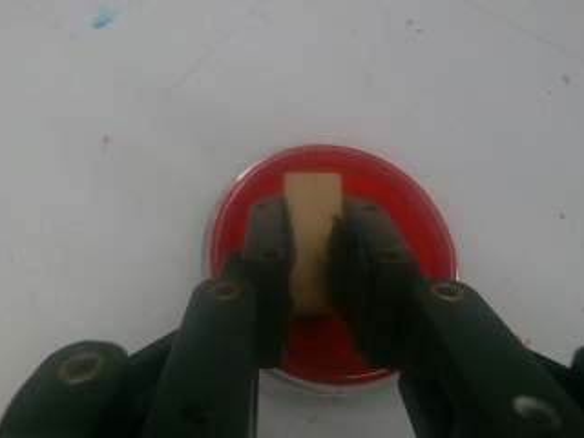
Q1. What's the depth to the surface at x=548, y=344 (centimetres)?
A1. Looks like 13.4 cm.

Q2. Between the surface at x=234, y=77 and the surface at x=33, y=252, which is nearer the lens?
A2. The surface at x=33, y=252 sits closer.

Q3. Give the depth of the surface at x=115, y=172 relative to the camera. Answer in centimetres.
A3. Maybe 13.8 cm.

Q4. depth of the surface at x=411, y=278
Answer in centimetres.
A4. 7.6 cm from the camera.

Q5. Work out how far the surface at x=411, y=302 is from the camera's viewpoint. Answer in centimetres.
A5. About 7.3 cm from the camera.

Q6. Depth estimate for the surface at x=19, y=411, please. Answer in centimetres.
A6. About 5.0 cm from the camera.

